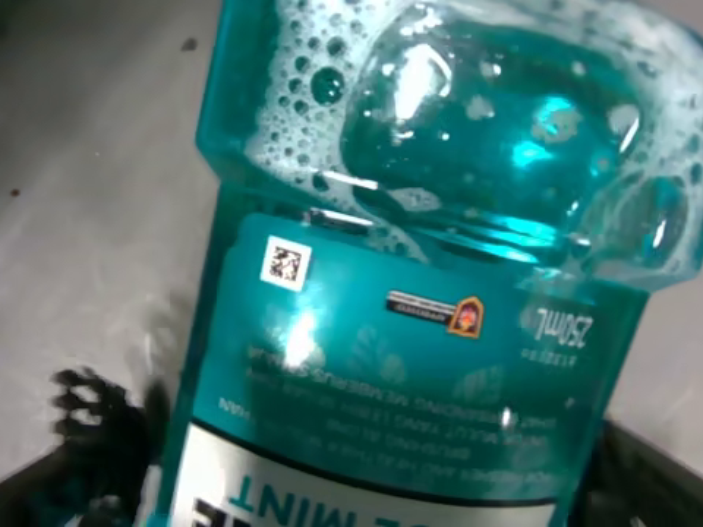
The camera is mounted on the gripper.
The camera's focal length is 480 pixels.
For this image, determine the depth of point [402, 316]. I need it in millimetres. -> 61
How much distance lies between point [195, 357] and point [402, 316], point to point (millimetres)? -> 33
Please compute the straight-line distance between point [286, 198] and point [25, 104]. I need it in millimetres. -> 59
